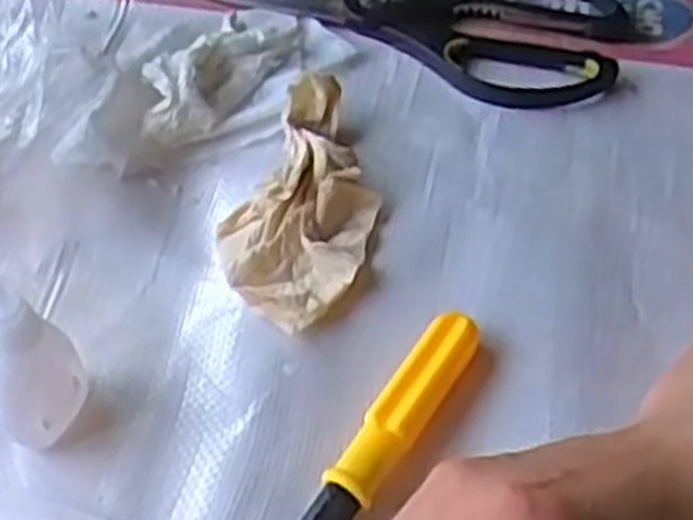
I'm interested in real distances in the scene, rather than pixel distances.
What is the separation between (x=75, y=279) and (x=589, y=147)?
225 millimetres

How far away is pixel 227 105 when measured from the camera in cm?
45.7

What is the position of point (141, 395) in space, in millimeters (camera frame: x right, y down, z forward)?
(-75, 50, 375)

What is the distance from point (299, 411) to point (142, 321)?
0.076 meters

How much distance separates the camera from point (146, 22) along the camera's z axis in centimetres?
50.9

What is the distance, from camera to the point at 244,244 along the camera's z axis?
15.61 inches

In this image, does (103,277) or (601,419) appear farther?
(103,277)

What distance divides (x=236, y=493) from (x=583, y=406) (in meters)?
0.125

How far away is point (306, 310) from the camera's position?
378 mm

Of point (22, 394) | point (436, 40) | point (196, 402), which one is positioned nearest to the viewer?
point (22, 394)

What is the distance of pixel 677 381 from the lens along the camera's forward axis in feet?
1.076

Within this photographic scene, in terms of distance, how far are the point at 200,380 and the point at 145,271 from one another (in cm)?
6.0

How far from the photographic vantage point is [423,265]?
15.92 inches

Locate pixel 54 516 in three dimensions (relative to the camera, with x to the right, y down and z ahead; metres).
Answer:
(-0.095, 0.084, 0.335)

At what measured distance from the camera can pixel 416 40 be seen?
1.595 feet

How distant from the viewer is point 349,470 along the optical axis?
1.094 feet

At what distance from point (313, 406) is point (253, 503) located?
4.2 cm

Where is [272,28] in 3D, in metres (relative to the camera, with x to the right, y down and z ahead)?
(-0.036, -0.111, 0.485)

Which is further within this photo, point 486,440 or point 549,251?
point 549,251

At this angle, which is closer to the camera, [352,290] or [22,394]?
[22,394]

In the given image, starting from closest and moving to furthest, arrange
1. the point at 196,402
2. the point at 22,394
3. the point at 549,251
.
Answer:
the point at 22,394
the point at 196,402
the point at 549,251

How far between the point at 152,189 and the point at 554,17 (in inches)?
8.48

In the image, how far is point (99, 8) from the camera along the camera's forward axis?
521 millimetres
